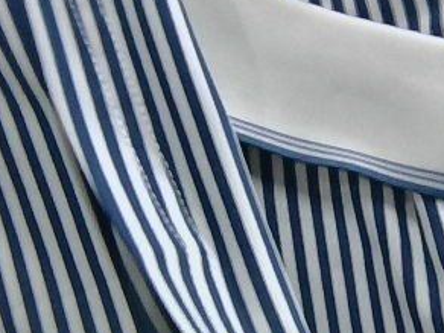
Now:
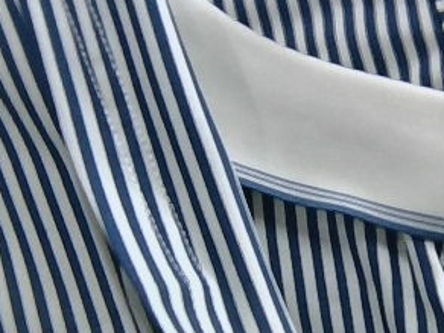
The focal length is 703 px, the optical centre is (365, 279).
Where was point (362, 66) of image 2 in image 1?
[368, 14]
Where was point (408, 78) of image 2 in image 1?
[417, 28]
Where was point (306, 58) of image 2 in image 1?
[308, 6]
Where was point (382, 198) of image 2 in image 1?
[390, 155]
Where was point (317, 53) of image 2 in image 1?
[319, 2]
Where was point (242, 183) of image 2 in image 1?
[241, 139]
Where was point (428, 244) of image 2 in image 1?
[439, 204]
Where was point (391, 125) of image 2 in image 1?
[400, 77]
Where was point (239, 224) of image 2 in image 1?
[237, 184]
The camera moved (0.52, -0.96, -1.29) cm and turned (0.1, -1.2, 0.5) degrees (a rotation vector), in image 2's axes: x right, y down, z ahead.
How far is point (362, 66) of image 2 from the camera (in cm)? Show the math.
In image 1: (368, 14)
Lens distortion: small
Corrected for the turn = (368, 14) rotated by (-0.1, 1.2, -0.5) degrees = (380, 15)
Disparity in y = 15 - 66 = -51 px
Pixels from centre = 15 - 279 = -264 px
Depth = (focal length * move down - pixels from centre * move ahead) / disparity = (703 * (-0.96) - (-264) * (-1.29)) / (-51) = (-674.88 - 340.56) / (-51) = -1015.44 / (-51) = 19.9 cm
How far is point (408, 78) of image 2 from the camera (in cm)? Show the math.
In image 1: (417, 28)
Lens distortion: small
Corrected for the turn = (417, 28) rotated by (-0.1, 1.2, -0.5) degrees = (430, 28)
Disparity in y = 28 - 78 = -50 px
Pixels from centre = 28 - 279 = -251 px
Depth = (focal length * move down - pixels from centre * move ahead) / disparity = (703 * (-0.96) - (-251) * (-1.29)) / (-50) = (-674.88 - 323.79) / (-50) = -998.67 / (-50) = 20.0 cm
